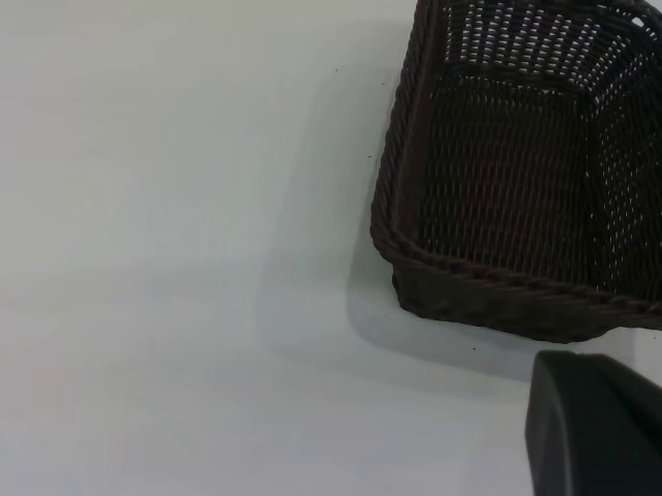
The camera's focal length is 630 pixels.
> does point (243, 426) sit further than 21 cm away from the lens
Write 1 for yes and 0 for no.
1
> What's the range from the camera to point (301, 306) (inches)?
About 18.1 in
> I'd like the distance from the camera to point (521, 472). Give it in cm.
About 40.3 cm
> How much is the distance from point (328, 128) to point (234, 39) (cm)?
About 14.3 cm
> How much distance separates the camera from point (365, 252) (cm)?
About 48.8 cm
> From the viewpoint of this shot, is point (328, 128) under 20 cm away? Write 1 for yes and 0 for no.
0
